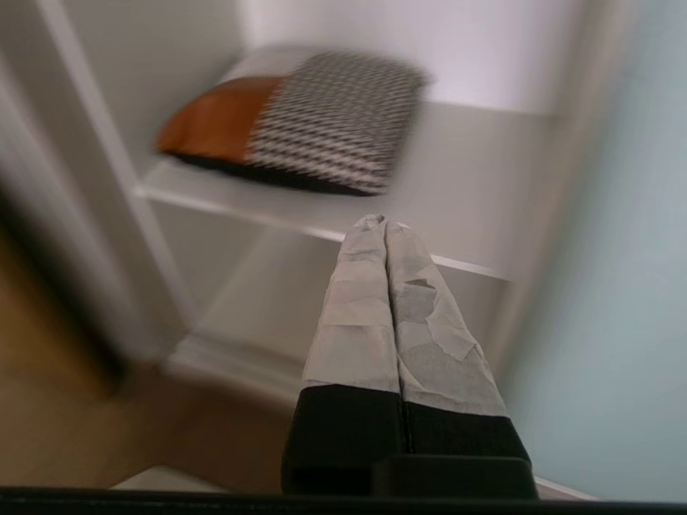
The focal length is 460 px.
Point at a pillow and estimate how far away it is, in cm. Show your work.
Pixel: (302, 120)
Opposite edges: (197, 98), (405, 134)
Apparent size = sqrt((405 - 197)**2 + (134 - 98)**2) = 211 px
Physical size ~ 36.7 cm
Distance from the camera = focal length * physical size / apparent size = 460 * 36.7 / 211 = 80.0 cm
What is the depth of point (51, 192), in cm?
75.2
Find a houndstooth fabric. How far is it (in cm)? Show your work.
Pixel: (333, 122)
Opposite edges: (272, 100), (405, 133)
Apparent size = sqrt((405 - 272)**2 + (133 - 100)**2) = 137 px
Physical size ~ 23.9 cm
Distance from the camera = focal length * physical size / apparent size = 460 * 23.9 / 137 = 80.2 cm
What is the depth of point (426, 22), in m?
0.859
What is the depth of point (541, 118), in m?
0.905
